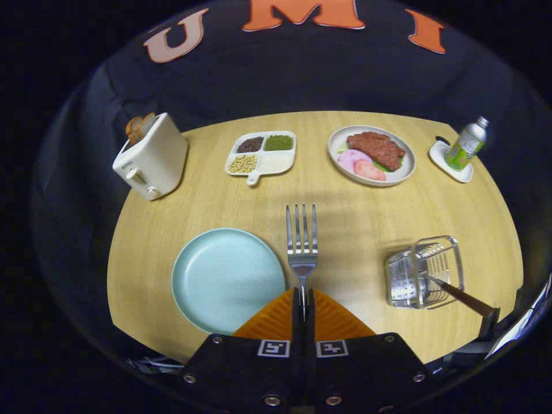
The camera sees the point at <344, 205> at a depth of 33.2 cm.
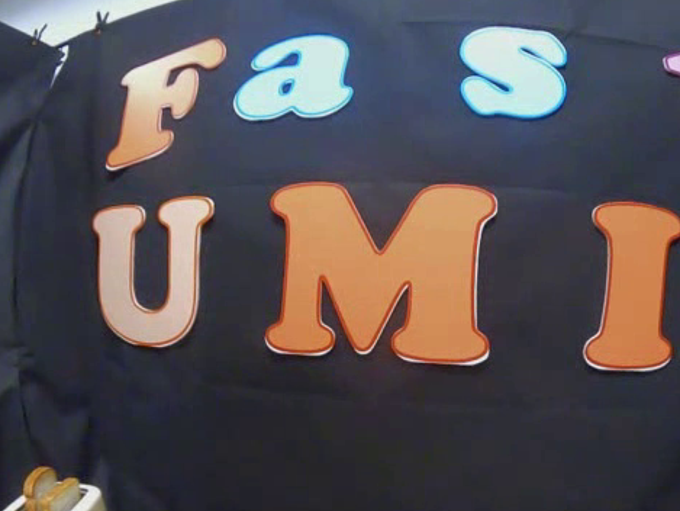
The camera sees the point at <32, 431> at a depth of 87.4 cm.
